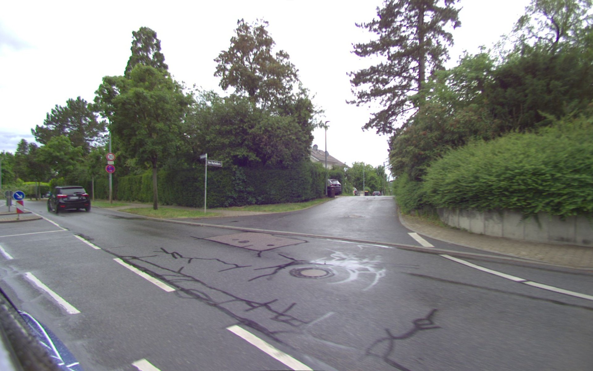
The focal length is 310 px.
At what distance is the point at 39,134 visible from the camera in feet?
127

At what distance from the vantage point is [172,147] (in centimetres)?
1700

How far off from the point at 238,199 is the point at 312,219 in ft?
23.8

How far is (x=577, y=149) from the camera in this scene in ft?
24.4

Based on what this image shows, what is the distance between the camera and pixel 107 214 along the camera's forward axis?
1772cm

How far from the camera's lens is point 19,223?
13.9 metres

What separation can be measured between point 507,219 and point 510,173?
120 cm

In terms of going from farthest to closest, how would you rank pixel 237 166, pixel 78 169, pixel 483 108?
1. pixel 78 169
2. pixel 237 166
3. pixel 483 108

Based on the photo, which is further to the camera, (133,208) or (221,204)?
(133,208)

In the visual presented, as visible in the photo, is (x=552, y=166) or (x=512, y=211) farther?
(x=512, y=211)

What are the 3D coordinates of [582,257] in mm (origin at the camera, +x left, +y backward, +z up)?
(-5744, -6093, -1403)

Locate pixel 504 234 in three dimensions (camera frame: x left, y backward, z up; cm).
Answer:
(-572, -828, -131)

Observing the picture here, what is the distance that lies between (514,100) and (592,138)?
14.4 ft

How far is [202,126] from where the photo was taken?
1829cm

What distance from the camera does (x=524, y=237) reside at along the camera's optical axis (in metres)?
7.93

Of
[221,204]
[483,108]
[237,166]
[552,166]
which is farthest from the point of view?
[237,166]

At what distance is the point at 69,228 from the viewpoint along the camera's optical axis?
464 inches

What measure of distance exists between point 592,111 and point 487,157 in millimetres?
3643

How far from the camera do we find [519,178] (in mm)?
7840

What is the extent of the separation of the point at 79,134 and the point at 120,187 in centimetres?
1528

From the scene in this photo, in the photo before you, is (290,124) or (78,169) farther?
(78,169)

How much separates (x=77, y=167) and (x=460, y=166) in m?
36.8

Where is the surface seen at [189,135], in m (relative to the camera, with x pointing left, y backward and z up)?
(6.59, -19.77, 3.06)
